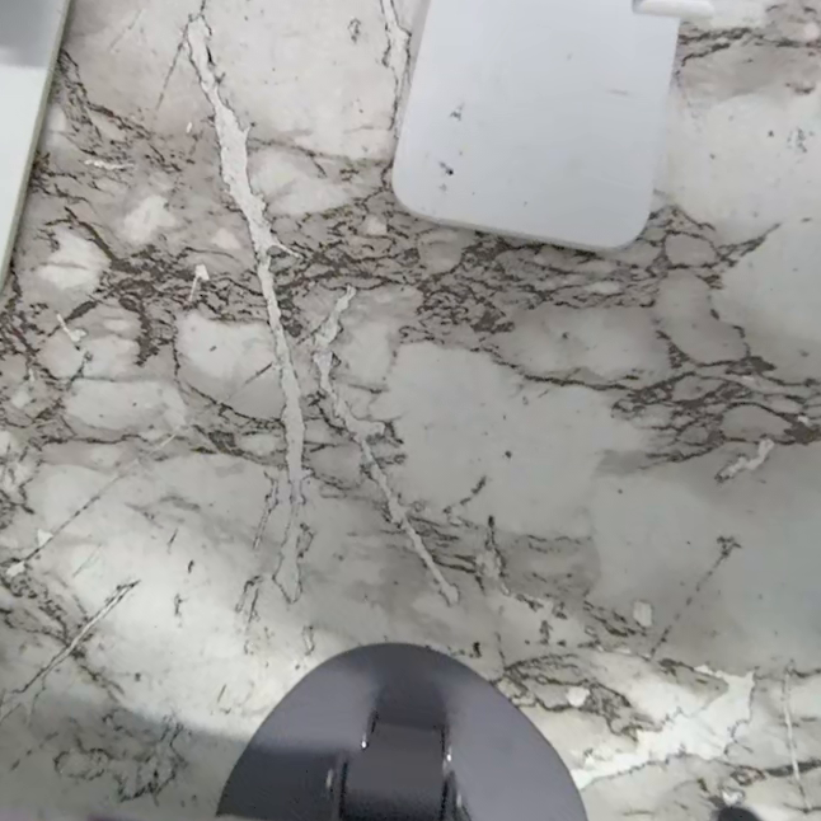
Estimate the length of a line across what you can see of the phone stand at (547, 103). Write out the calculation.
True size ≈ 6.8 cm
Opposite edges: (410, 81), (665, 123)
Size in pixels = √((665 - 410)² + (123 - 81)²) = 258 px
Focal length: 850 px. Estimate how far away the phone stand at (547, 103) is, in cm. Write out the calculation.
Distance = focal length × true size / size in pixels = 850 × 6.8 / 258 = 22.4 cm
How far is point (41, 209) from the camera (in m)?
0.248
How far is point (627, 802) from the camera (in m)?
0.196
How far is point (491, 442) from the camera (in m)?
0.219
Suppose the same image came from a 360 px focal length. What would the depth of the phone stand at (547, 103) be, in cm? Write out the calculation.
Distance = focal length × true size / size in pixels = 360 × 6.8 / 258 = 9.5 cm
